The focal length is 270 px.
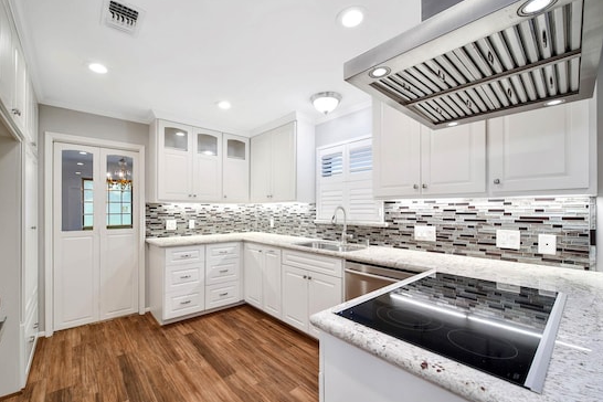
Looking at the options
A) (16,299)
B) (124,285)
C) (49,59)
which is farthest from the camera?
(124,285)

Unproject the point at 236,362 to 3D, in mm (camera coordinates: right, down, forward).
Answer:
(-549, 1356, 2154)

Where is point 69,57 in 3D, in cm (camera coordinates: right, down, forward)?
(-179, -109, 197)

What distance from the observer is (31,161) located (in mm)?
2147

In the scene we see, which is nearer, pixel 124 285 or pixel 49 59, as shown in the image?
pixel 49 59

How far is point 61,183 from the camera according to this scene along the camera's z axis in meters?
2.69

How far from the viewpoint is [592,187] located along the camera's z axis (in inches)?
62.0

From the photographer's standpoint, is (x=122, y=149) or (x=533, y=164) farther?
(x=122, y=149)

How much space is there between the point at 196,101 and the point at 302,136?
49.8 inches

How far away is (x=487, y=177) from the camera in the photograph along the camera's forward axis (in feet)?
6.17

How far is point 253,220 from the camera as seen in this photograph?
4.23 m

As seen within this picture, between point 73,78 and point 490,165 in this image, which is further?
point 73,78

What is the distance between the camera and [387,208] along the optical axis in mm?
2686

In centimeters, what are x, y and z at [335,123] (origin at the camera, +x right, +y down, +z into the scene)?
(38, -91, 328)

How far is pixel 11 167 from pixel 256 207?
2.85 m

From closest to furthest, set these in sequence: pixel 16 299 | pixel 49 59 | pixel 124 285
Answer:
pixel 16 299 → pixel 49 59 → pixel 124 285

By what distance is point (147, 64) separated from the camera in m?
2.10

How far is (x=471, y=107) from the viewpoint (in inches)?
55.1

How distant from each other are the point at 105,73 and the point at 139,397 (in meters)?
2.54

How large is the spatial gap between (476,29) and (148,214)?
3466mm

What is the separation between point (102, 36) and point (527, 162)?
9.26 feet

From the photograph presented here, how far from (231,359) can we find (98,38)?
2.61 m

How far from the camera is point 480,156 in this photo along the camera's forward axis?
190 cm
